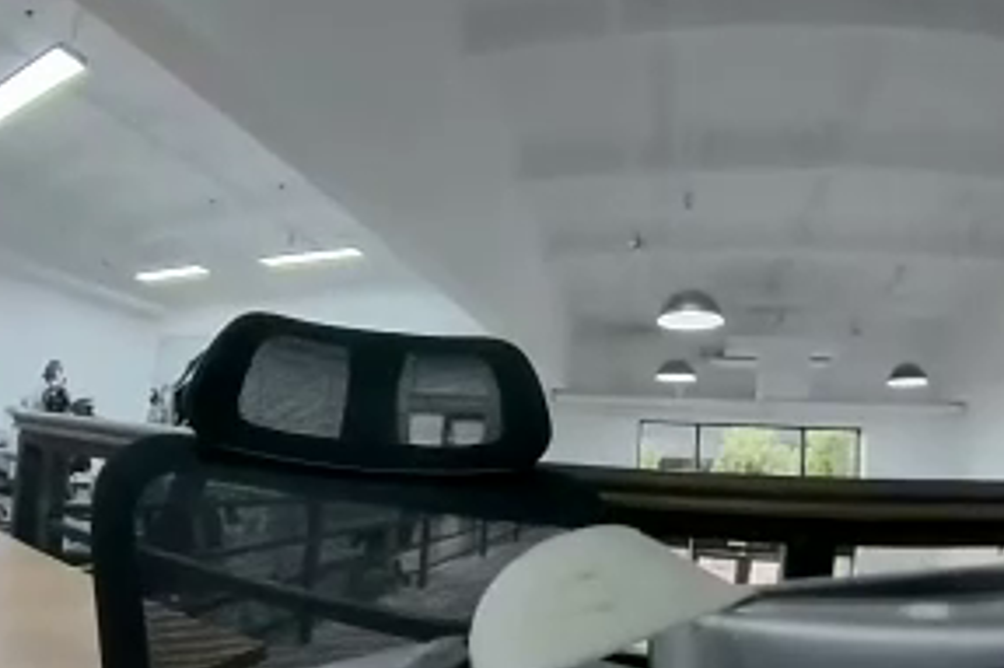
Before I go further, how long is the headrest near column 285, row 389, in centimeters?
35.1 centimeters
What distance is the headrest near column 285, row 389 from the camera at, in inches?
20.8 inches
